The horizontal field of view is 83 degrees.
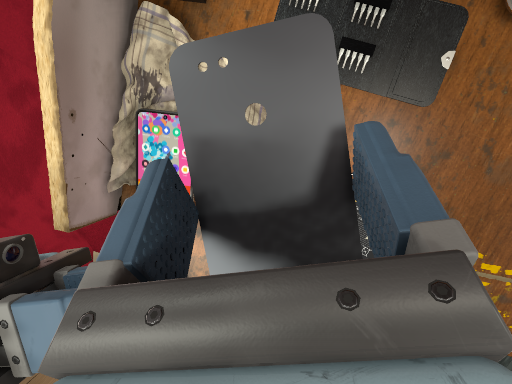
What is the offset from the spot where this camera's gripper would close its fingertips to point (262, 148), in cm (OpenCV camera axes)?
(-0.1, -1.3, 0.6)

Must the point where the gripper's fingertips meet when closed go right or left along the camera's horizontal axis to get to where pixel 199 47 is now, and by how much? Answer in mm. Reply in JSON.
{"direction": "left", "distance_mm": 31}

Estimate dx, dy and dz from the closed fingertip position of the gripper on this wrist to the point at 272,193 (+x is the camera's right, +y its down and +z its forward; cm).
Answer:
(0.4, 0.9, 0.9)

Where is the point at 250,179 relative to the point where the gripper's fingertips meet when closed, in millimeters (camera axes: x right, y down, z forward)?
(-7, 2, 9)

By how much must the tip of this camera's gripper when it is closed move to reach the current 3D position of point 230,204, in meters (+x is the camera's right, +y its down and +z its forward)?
(-0.017, 0.014, 0.013)

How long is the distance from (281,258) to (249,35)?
106 millimetres

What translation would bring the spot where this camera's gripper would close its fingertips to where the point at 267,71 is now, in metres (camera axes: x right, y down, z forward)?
(0.001, -0.047, 0.001)

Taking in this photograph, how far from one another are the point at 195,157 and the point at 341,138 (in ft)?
0.23

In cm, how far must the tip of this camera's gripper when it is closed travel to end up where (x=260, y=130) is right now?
2.2

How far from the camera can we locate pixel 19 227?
135.1 cm

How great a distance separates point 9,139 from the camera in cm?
128.2

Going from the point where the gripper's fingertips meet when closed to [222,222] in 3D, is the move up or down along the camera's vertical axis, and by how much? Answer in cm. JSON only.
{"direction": "down", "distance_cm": 2.3}

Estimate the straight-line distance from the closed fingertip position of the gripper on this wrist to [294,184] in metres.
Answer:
0.02

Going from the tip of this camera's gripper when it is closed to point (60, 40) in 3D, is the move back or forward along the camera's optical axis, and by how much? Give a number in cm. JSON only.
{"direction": "forward", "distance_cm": 13.0}

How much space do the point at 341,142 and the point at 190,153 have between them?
0.07 meters

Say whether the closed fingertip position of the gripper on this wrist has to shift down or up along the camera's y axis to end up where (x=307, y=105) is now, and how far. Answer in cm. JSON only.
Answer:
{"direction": "up", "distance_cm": 3.2}

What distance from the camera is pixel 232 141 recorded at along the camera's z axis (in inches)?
5.47

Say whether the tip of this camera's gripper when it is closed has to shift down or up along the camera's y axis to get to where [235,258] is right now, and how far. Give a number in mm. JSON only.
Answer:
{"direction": "down", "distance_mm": 42}

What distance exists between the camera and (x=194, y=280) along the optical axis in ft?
0.23

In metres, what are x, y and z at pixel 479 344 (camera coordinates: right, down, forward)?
(0.038, 0.026, 0.049)
